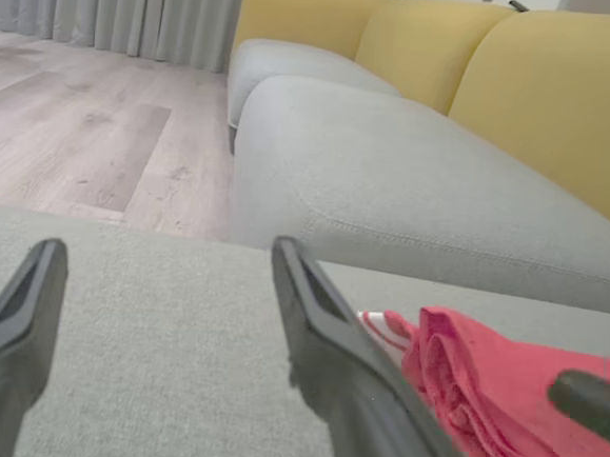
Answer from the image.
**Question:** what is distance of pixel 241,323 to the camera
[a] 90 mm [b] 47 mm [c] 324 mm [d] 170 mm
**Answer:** [c]

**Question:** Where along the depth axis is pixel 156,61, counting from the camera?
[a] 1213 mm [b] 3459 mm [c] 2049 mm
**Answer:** [b]

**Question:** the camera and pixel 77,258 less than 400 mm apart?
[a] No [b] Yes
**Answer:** [b]

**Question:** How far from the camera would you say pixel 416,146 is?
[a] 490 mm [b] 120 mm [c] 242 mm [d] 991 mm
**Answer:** [d]

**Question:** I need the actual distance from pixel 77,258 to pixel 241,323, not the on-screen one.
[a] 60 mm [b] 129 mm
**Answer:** [b]

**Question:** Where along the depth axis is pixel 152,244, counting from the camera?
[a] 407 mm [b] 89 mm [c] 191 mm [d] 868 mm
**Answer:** [a]

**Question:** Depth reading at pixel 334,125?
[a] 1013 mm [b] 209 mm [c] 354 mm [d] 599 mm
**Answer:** [a]

